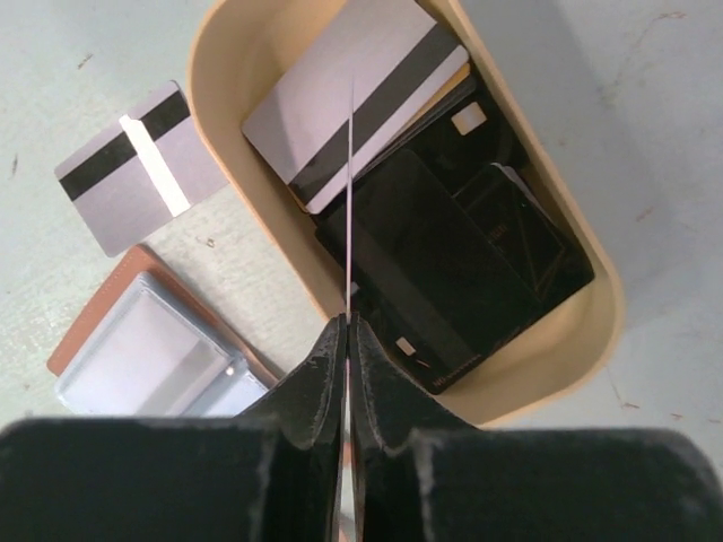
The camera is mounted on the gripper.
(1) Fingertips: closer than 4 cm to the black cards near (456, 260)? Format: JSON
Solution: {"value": false}
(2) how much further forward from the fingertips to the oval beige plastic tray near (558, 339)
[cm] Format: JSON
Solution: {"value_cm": 2.6}
